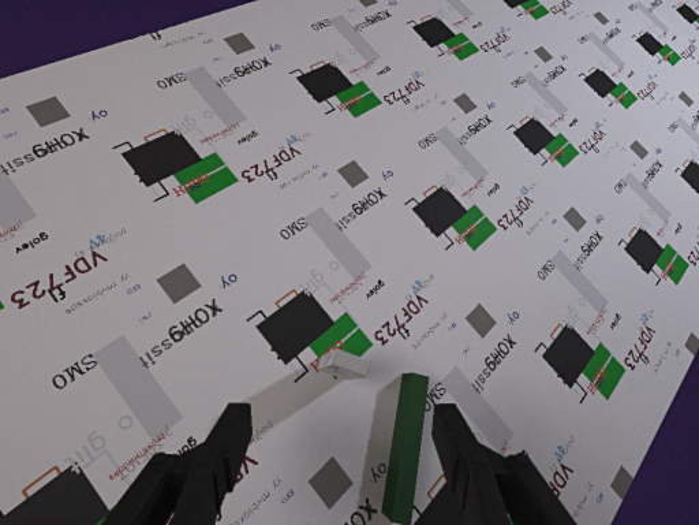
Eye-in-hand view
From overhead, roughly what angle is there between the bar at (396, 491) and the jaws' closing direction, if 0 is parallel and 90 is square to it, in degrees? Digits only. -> 77
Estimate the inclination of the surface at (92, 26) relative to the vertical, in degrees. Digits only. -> 90
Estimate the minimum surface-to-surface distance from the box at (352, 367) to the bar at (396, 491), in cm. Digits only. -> 3.8
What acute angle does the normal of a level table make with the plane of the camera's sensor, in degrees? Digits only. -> 66
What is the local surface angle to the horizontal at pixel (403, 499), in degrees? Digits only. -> 0
